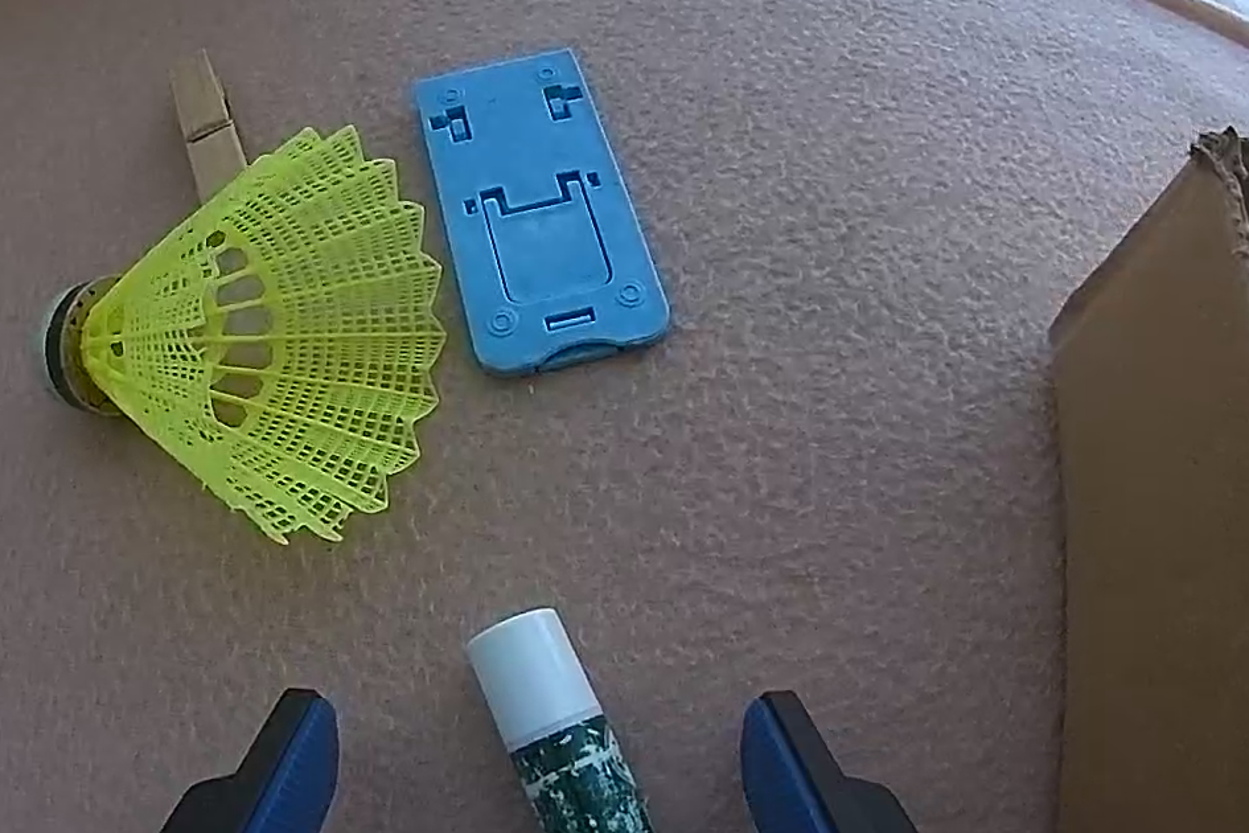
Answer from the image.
The true width of the white cap seen at (534, 684) is 0.6 in.
Measured point to point, the white cap seen at (534, 684) and the yellow shuttlecock seen at (278, 337) are 3.0 in apart.
